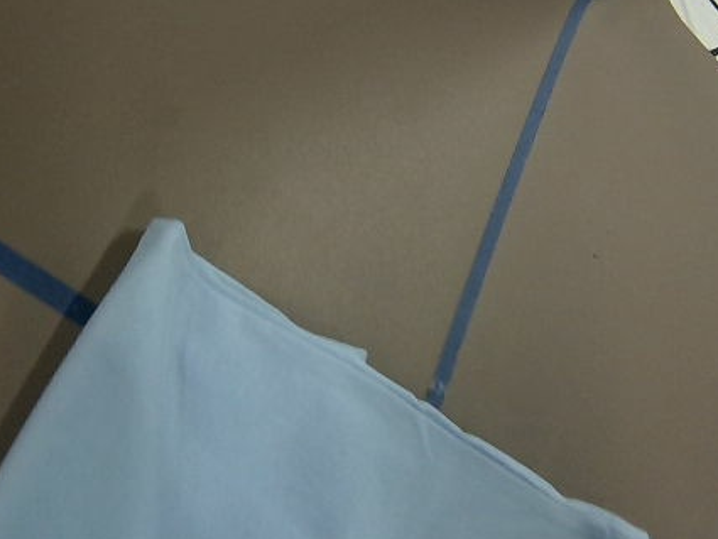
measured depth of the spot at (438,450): 379 mm
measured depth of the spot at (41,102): 296 mm
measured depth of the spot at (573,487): 427 mm
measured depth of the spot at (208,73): 340 mm
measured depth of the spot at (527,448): 414 mm
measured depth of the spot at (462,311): 403 mm
